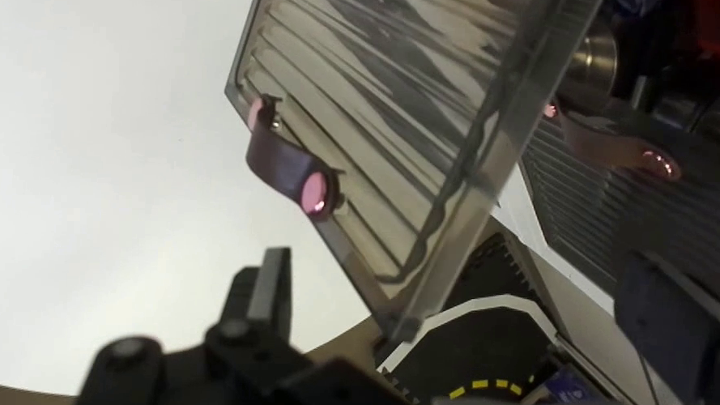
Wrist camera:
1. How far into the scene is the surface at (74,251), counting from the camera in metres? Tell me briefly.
The depth at the surface at (74,251) is 0.682m.
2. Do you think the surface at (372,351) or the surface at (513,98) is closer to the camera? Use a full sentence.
Of the surface at (372,351) and the surface at (513,98), the one in front from the camera's view is the surface at (513,98).
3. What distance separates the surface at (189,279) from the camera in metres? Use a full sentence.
In camera coordinates, the surface at (189,279) has a depth of 0.767m.
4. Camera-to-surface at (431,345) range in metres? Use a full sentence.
Relative to the camera, the surface at (431,345) sits at a depth of 2.011m.
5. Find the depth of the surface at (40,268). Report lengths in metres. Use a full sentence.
From the viewpoint of this photo, the surface at (40,268) is 0.675m away.
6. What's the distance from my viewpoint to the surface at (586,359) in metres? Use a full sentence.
From the viewpoint of this photo, the surface at (586,359) is 2.231m away.
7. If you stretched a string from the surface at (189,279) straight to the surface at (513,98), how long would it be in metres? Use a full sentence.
The distance separating the surface at (189,279) and the surface at (513,98) is roughly 0.682m.
